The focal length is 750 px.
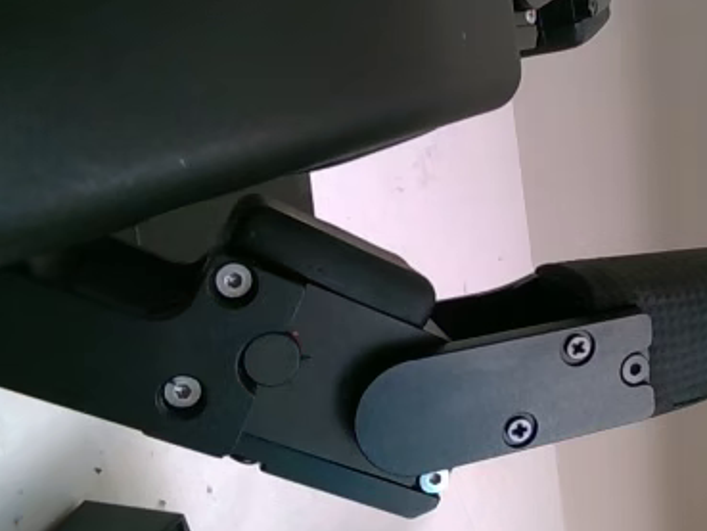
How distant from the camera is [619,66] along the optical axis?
371 millimetres

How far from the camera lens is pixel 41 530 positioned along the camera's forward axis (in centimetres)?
16.5

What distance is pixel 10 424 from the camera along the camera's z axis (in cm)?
15.9

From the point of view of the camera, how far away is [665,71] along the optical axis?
35.8 centimetres

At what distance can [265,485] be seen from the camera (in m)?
0.223

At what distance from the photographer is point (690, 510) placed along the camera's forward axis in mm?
450

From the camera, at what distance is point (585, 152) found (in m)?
0.398
